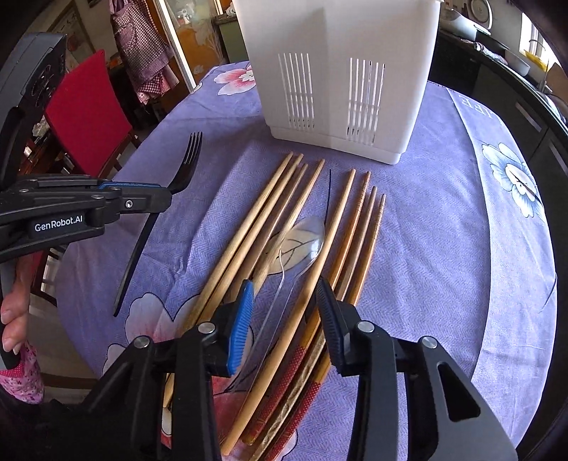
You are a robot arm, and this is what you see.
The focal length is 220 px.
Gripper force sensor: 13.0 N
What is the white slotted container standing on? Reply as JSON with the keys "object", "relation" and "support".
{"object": "white slotted container", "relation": "on", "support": "table with a purple-blue cloth"}

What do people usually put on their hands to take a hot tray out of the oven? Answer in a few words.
Oven mitts

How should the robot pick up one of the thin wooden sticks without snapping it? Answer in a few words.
Grip gently near its middle

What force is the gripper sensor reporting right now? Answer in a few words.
13.0 N

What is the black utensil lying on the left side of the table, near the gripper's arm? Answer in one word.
Fork

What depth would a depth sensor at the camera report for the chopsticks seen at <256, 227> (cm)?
16.3 cm

